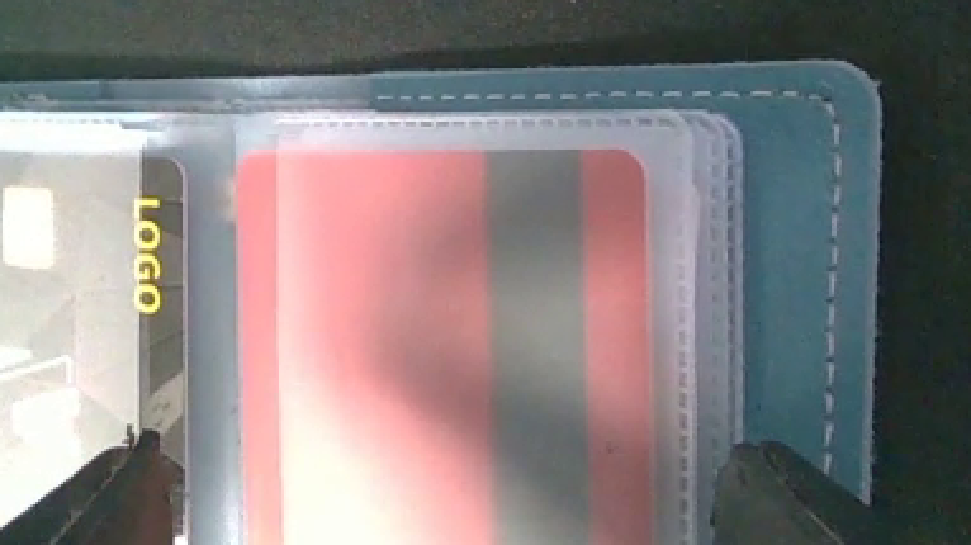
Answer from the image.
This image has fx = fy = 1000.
> what move, relative to the hand itself, reaches the card holder at pixel [794, 226]
Give it in mm.
You'd move 35 mm right, 22 mm up and 15 mm forward.
